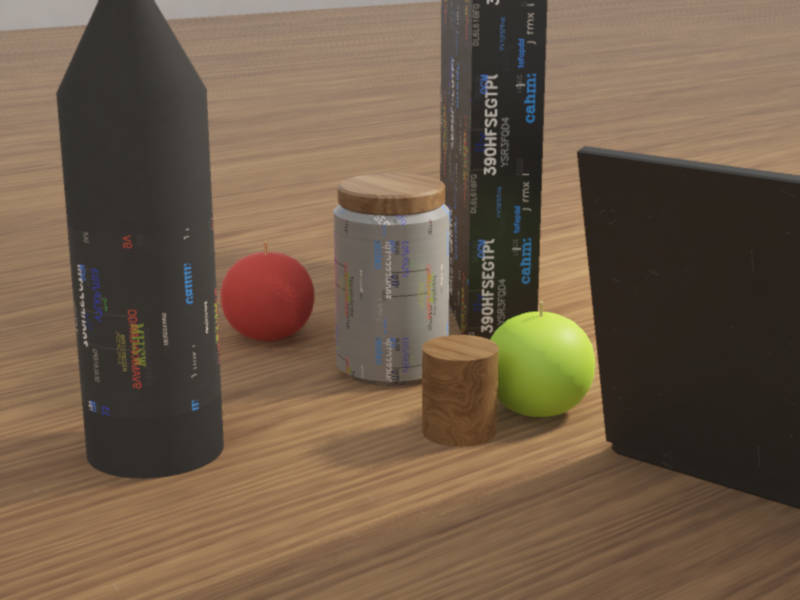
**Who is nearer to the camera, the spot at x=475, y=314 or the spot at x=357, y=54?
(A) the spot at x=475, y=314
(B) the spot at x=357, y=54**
A

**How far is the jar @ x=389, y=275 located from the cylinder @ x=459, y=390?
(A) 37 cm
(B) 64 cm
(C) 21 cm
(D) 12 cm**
D

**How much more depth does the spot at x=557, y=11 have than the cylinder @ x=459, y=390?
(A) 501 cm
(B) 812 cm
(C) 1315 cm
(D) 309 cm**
D

